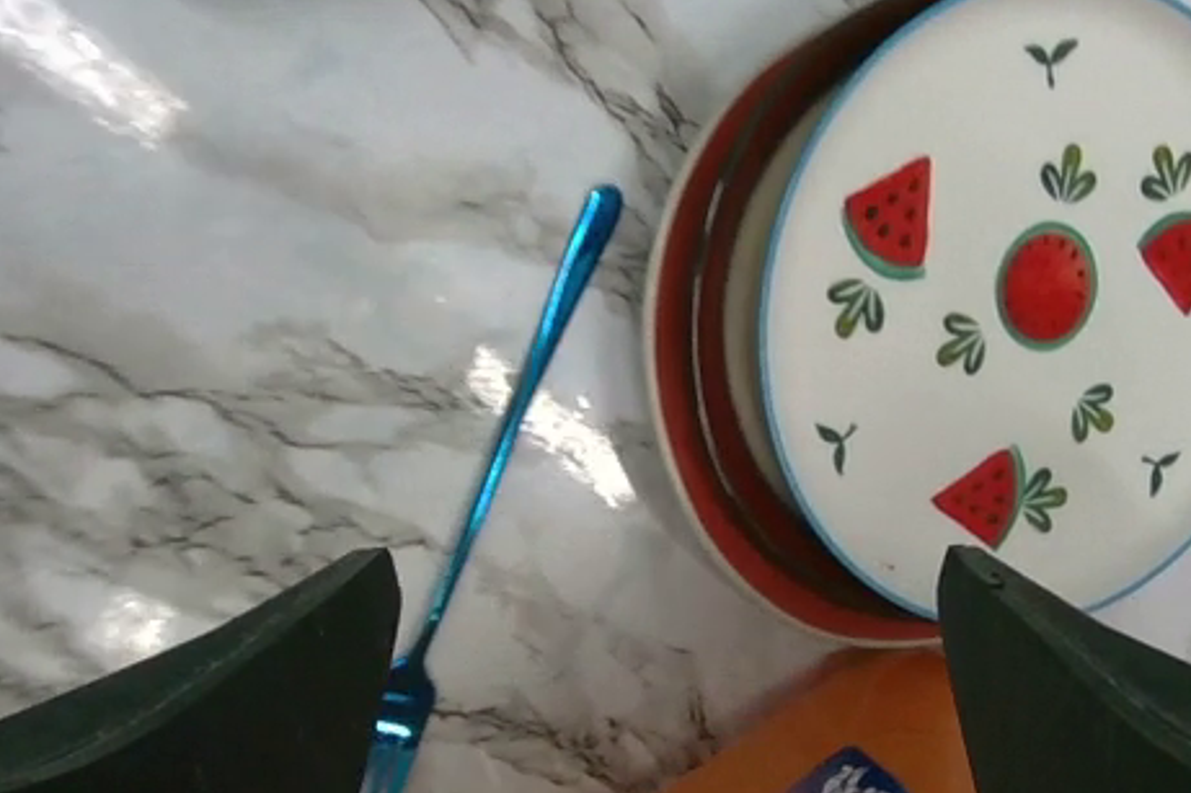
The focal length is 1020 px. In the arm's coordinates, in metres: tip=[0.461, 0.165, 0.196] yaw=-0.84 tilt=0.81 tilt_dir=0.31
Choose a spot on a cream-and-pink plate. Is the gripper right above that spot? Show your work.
Cream-and-pink plate: pixel (1034, 295)
Going straight down, the gripper lands at: (457, 428)
Gap right in the picture ≈ 0.179 m
Gap up in the picture ≈ 0.038 m
Picture right, in the arm's axes = (cos(yaw), sin(yaw)) = (cos(-0.84), sin(-0.84)) = (0.667, -0.745)
Picture up, in the arm's axes = (-sin(yaw), cos(yaw)) = (0.745, 0.667)
Move = gap right * picture right + gap up * picture up = 0.179 * (0.667, -0.745) + 0.038 * (0.745, 0.667) = (0.148, -0.108) m
Target = tip + move = (0.461, 0.165) + (0.148, -0.108) = (0.609, 0.057) m
Length of the move = sqrt(0.148^2 + (-0.108)^2) = 0.183 m
Lined up (within 0.02 m)? 0.183 >= 0.02, so no
